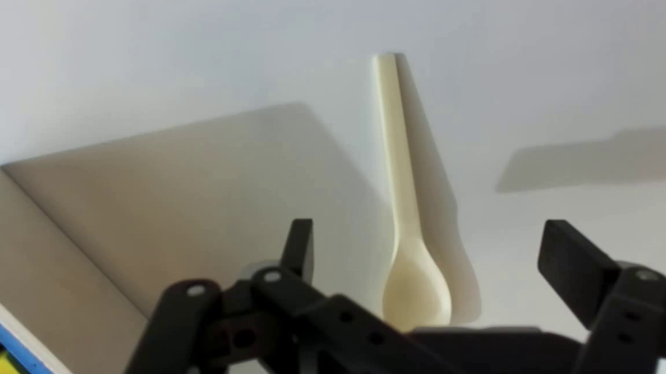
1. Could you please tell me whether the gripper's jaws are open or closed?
Open
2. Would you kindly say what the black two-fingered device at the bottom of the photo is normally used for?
It is normally used for gripping and picking up objects.
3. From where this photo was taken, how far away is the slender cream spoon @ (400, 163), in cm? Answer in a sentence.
The picture puts the slender cream spoon @ (400, 163) at a depth of 20.8 cm.
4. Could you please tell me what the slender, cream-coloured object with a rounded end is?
It is a spoon.
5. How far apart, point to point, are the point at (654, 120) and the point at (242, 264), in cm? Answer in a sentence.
The straight-line distance between the point at (654, 120) and the point at (242, 264) is 23.4 cm.
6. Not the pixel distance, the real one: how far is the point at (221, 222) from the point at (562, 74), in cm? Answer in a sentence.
The straight-line distance between the point at (221, 222) and the point at (562, 74) is 19.2 cm.
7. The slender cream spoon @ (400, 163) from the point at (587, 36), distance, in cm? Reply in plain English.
Straight-line distance, the slender cream spoon @ (400, 163) to the point at (587, 36): 12.3 cm.
